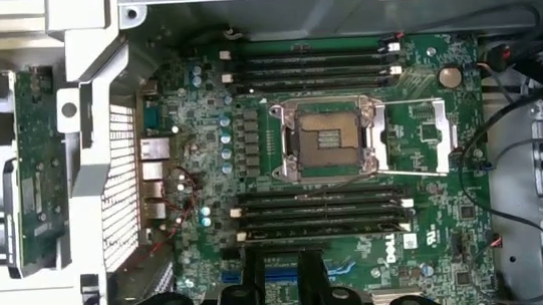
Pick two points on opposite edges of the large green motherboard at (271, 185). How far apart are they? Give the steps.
Physical span ≈ 26.1 cm
Opposite edges: (164, 190), (457, 179)
Span in the image = √((457 - 164)² + (190 - 179)²) = 293 px
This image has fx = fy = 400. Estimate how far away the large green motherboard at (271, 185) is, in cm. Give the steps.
Depth = focal length × physical span / span in the image = 400 × 26.1 / 293 = 35.6 cm
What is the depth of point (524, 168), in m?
0.362
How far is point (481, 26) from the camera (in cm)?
32.2
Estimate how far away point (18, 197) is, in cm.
29.0
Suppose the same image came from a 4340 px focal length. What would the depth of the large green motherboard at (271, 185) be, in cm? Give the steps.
Depth = focal length × physical span / span in the image = 4340 × 26.1 / 293 = 386.6 cm
